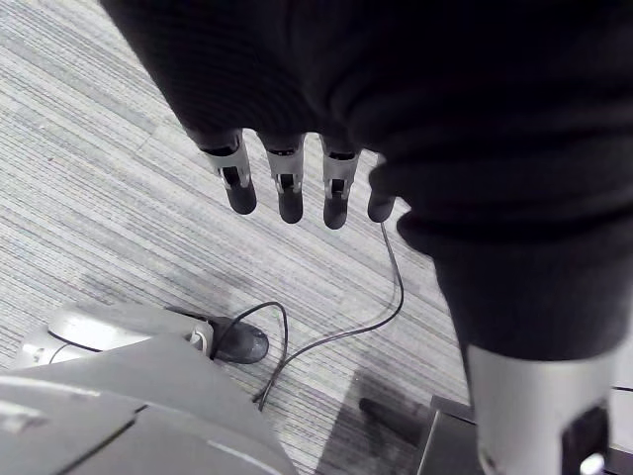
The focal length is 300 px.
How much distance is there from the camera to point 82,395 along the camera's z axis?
0.409 feet

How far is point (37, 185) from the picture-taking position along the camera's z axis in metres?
0.483

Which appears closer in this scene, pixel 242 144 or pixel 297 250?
pixel 242 144

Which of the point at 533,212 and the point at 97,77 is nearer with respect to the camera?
the point at 533,212

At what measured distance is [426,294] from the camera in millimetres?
646

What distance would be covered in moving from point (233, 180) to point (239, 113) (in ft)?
0.217

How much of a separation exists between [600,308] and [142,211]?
0.601m

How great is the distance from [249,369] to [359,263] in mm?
290

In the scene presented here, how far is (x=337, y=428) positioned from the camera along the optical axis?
0.537 m

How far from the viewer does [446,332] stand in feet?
2.092

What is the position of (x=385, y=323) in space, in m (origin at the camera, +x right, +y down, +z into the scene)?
(0.121, 0.149, 0.604)

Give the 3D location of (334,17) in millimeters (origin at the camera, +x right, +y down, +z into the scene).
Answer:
(1, -36, 46)

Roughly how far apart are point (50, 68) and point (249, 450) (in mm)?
735

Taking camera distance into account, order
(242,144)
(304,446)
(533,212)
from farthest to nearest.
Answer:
(304,446), (242,144), (533,212)

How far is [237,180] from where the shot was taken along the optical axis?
14.5 centimetres

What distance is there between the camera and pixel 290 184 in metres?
0.152

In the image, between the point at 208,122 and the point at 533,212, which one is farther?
the point at 208,122

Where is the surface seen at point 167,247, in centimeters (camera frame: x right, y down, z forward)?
(-27.8, -0.4, 51.6)

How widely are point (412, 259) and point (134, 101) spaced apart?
642 millimetres

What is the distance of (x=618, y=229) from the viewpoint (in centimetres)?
4.4

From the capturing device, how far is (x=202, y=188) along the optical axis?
0.557 m

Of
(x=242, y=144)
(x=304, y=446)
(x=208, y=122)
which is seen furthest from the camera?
(x=304, y=446)

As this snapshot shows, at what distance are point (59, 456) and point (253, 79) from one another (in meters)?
0.122
